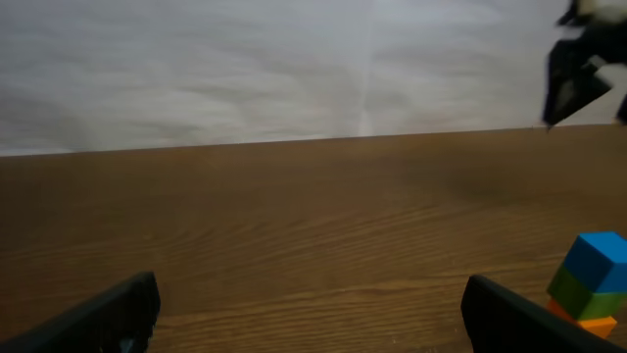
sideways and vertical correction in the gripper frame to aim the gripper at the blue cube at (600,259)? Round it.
Right: 18 cm; down: 6 cm
